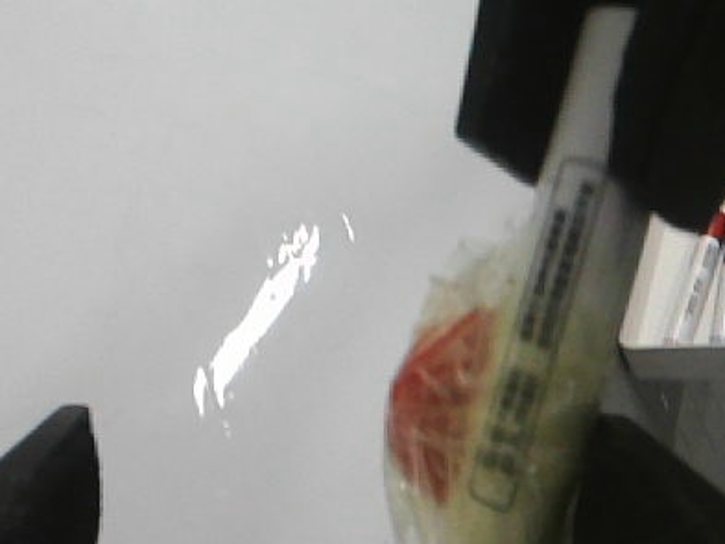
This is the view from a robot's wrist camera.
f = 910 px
Q: Are the camera and pixel (x=653, y=526) less than 5.7 cm apart? Reply YES or NO.
A: NO
Q: What's the z-distance of pixel (x=517, y=541) from the camera?
A: 11.8 cm
Q: What distance separates pixel (x=653, y=526) from pixel (x=537, y=59)?
A: 5.8 cm
Q: Tell me the distance from the camera to pixel (x=537, y=59).
A: 11.7 cm
Q: Need the camera-distance difference: pixel (x=714, y=273) minus pixel (x=118, y=441).
A: 32.0 cm
